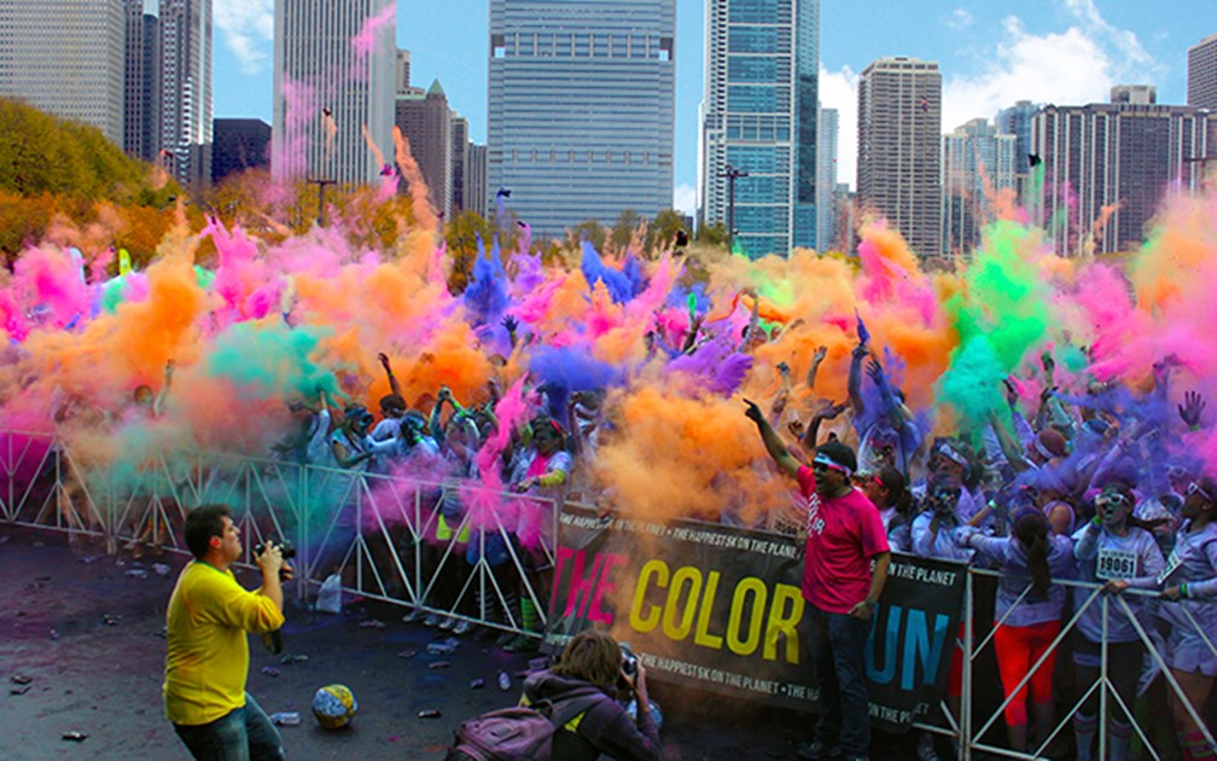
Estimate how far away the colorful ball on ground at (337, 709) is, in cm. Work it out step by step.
Edge pixels: (334, 683), (334, 730)
Physical span ≈ 29.3 cm
Span in the image = 730 - 683 = 47 px
Focal length ≈ 1050 px
Distance = focal length * physical span / span in the image = 1050 * 29.3 / 47 = 654.6 cm
